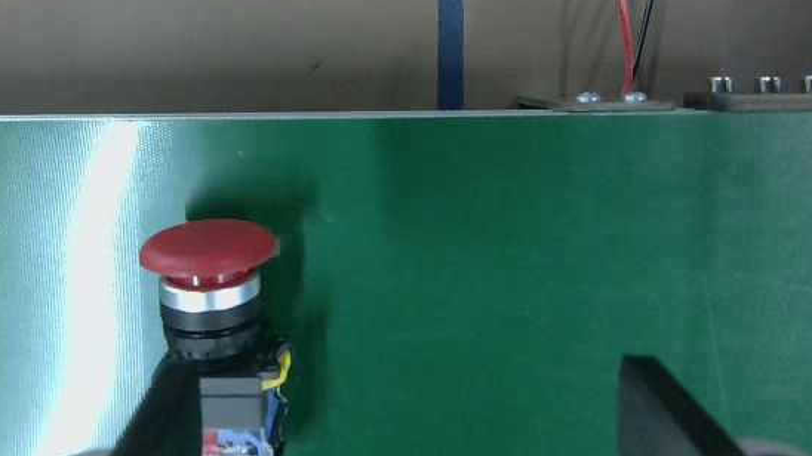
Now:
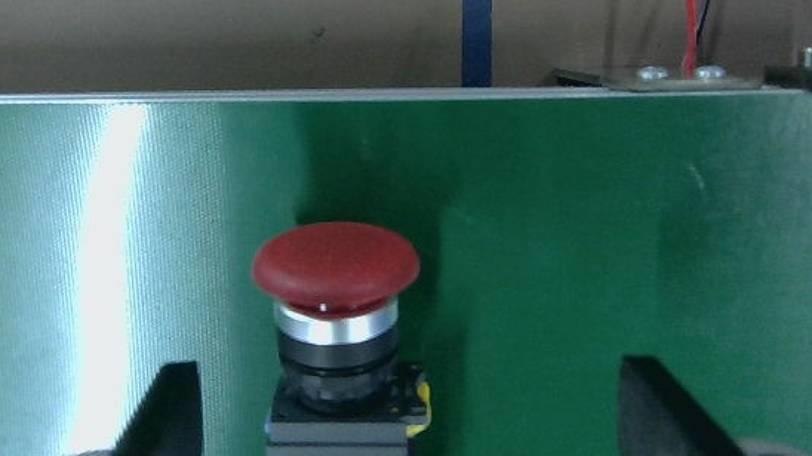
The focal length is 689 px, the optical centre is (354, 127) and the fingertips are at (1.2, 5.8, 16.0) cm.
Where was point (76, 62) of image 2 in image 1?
[102, 89]
